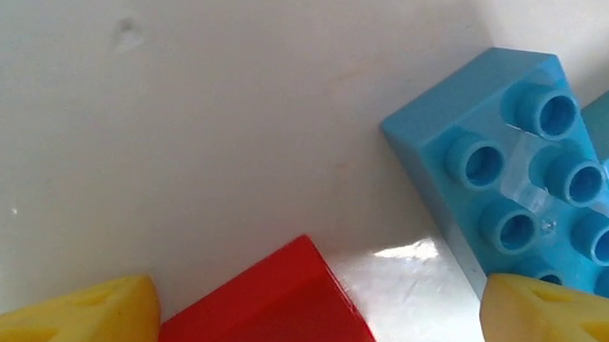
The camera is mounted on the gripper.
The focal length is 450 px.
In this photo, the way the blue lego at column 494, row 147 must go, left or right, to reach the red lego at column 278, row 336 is left.
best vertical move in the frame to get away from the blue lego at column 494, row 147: down
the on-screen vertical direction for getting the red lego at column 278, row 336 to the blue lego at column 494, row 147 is up
